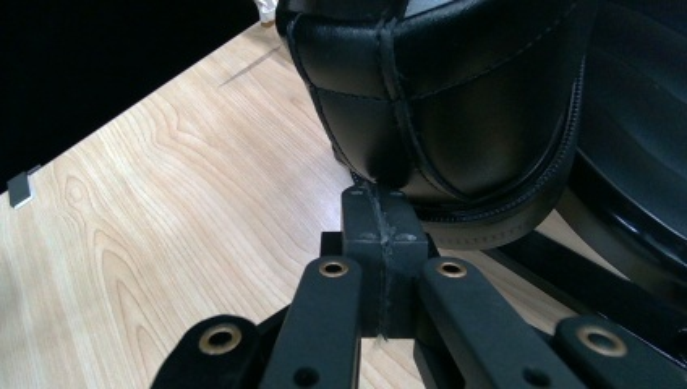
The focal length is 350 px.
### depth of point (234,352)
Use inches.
2 inches

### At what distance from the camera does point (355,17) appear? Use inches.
3 inches

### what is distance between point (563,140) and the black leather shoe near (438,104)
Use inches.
2 inches

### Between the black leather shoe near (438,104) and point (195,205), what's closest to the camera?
the black leather shoe near (438,104)

